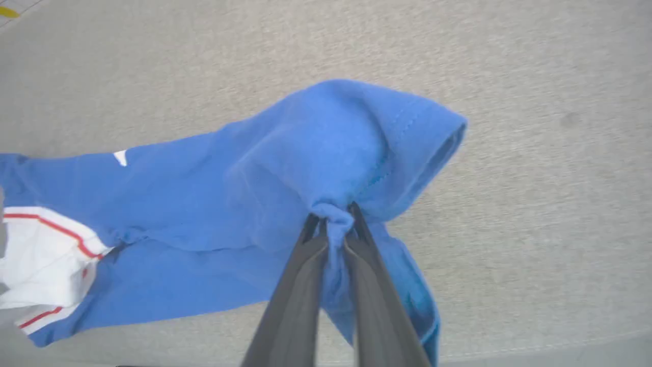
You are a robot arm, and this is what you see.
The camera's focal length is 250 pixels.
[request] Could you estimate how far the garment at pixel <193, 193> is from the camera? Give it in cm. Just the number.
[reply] 19.6
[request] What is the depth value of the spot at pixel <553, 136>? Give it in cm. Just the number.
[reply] 16.0
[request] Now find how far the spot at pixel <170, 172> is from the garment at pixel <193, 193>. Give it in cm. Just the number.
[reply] 2.6
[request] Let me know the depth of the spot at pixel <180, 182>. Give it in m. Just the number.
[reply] 0.198
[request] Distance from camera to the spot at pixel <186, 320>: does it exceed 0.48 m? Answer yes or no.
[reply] no
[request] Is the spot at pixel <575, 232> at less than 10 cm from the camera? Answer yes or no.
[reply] no
